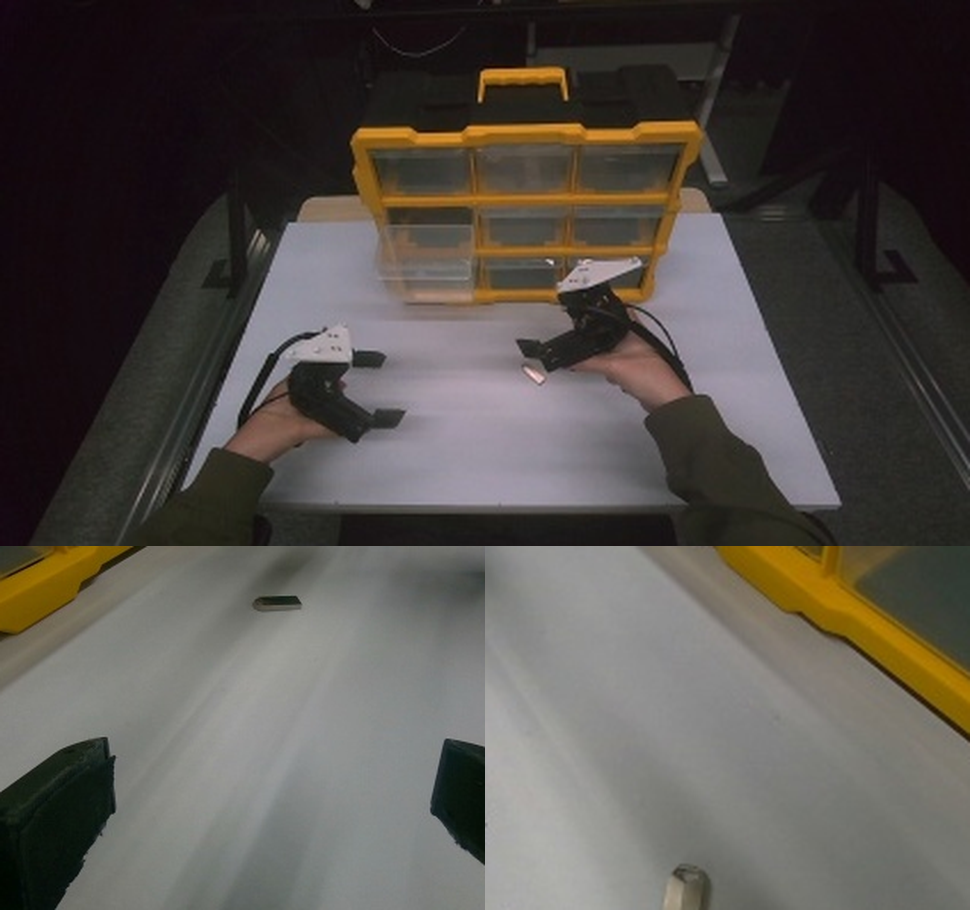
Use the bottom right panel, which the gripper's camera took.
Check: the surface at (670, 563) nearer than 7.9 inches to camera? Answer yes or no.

No.

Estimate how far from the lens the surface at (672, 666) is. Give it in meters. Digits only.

0.24

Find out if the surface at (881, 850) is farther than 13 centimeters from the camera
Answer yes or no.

Yes.

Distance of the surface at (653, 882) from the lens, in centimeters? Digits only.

19

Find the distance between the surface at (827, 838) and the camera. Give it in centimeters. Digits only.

19

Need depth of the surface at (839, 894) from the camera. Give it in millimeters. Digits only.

184

